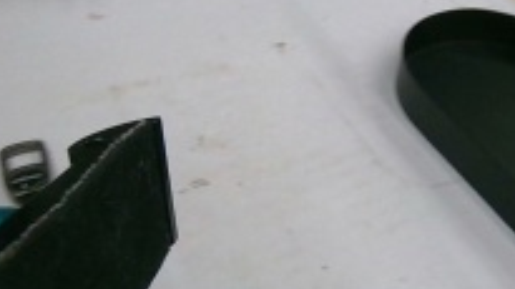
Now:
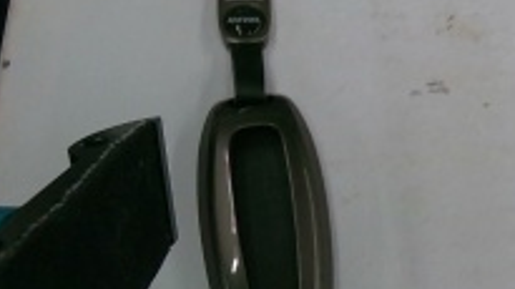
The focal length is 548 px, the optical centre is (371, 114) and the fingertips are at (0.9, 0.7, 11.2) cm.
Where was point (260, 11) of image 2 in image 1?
[40, 169]
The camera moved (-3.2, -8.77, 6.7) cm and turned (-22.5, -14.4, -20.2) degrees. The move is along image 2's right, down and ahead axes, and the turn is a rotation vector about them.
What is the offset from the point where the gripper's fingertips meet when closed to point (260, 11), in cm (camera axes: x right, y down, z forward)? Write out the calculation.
In image 1: (40, 169)
Lens distortion: small
Without the rotation = (40, 169) rotated by (22.5, 14.4, 20.2) degrees = (227, -134)
Shift in y = -134 - 11 = -145 px
Pixels from centre = -134 - 114 = -248 px
Depth = (focal length * move down - pixels from centre * move ahead) / shift = (548 * (-8.77) - (-248) * 6.7) / (-145) = (-4805.96 - (-1661.6)) / (-145) = -3144.36 / (-145) = 21.7 cm
Right of the camera = (x - centre x) * depth / focal length = (260 - 371) * 21.7 / 548 = -4.4 cm
Down from the camera = (y - centre y) * depth / focal length = (11 - 114) * 21.7 / 548 = -4.1 cm
Offset = (right, down, depth) - fingertips = (-4.4, -4.1, 21.7) - (0.9, 0.7, 11.2) = (-5.3, -4.8, 10.5) cm
If I closed now, would that point be between the fingertips? no
